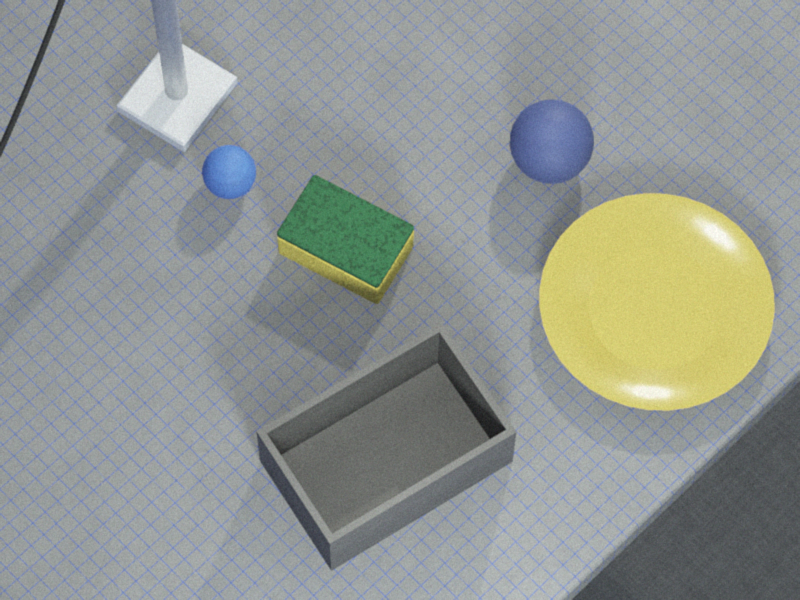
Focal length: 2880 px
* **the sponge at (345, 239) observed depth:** 7.3 feet
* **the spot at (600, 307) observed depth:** 7.4 feet
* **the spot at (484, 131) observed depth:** 7.6 feet
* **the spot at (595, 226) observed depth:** 7.4 feet
